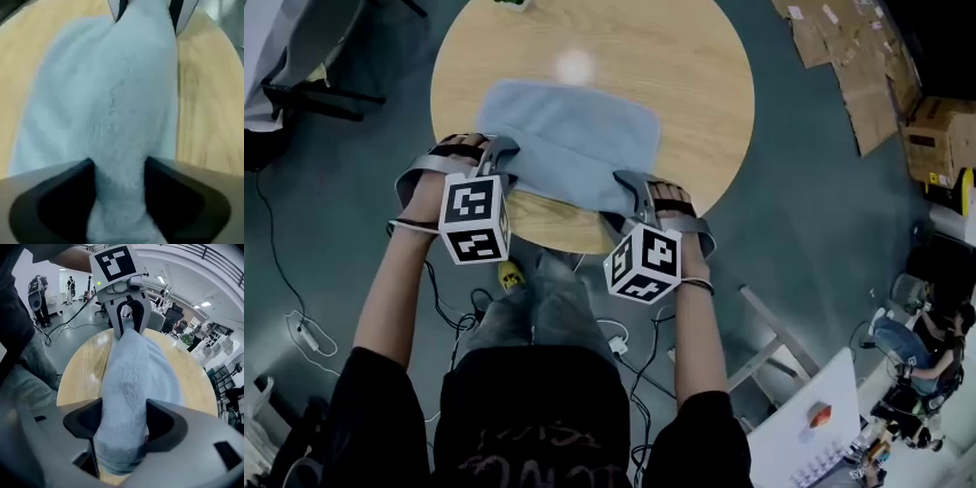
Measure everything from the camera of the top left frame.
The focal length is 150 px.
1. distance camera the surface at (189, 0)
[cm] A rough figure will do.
11cm.
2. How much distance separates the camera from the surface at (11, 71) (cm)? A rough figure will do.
22cm.
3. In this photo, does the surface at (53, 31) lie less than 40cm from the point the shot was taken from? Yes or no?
Yes.
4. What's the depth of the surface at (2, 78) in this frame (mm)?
217mm.
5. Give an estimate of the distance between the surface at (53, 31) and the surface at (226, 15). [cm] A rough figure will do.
160cm.
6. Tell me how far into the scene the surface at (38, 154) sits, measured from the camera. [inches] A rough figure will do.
5in.
